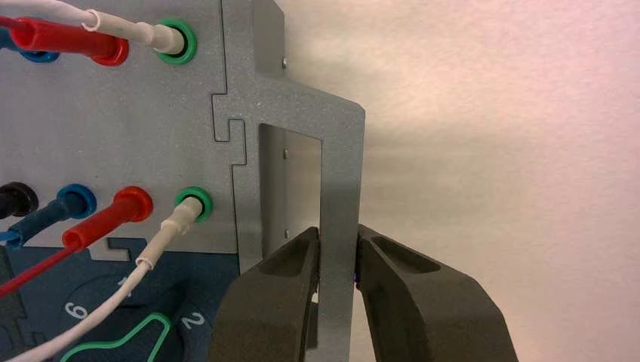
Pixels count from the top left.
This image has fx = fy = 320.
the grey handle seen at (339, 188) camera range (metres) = 0.101
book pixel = No book in view.
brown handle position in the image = Brown handle not visible.
